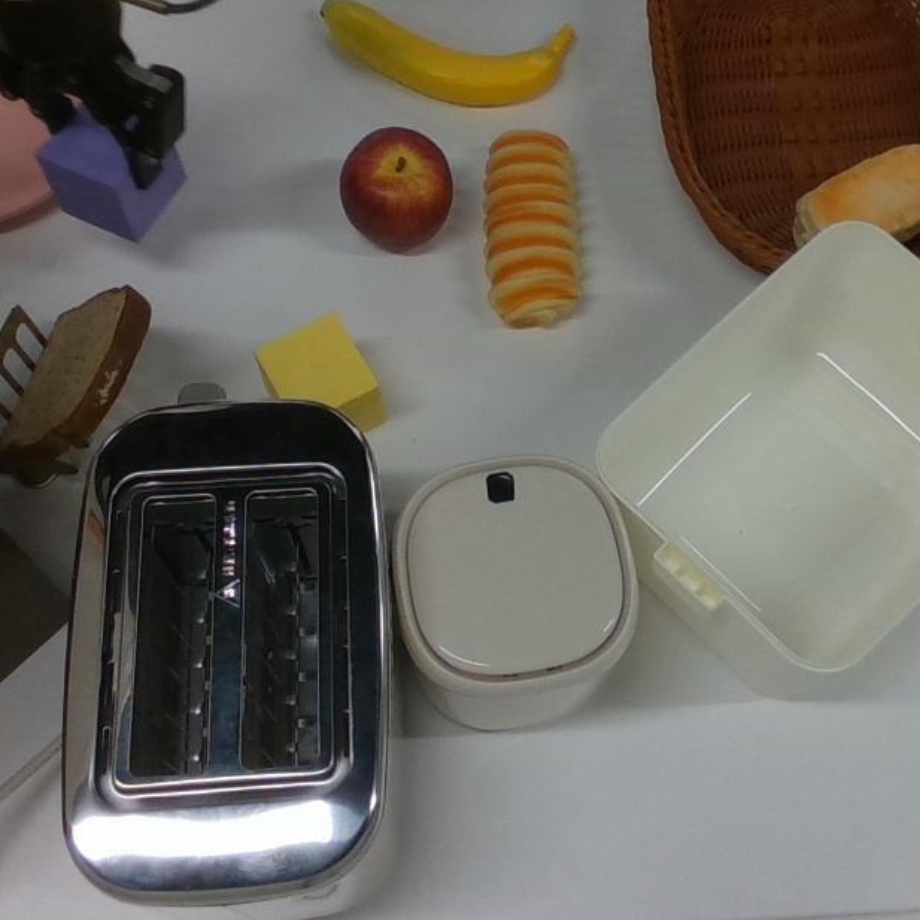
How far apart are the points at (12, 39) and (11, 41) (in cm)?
0.2
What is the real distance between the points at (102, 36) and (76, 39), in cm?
1.7
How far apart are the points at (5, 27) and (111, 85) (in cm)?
7.0
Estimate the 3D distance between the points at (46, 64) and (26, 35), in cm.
2.3
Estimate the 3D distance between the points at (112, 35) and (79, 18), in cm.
3.0
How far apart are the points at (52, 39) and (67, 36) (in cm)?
0.8
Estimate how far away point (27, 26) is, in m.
0.714
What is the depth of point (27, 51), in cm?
73.0
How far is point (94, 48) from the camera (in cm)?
74.3
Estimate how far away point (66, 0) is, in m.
0.707
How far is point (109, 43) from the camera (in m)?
0.750
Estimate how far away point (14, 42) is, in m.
0.727
